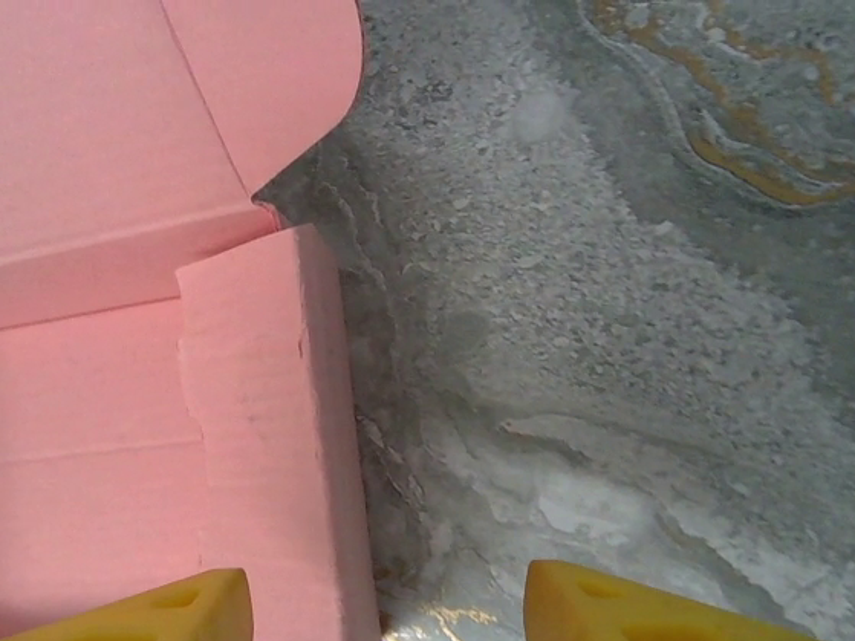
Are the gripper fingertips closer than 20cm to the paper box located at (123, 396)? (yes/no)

yes

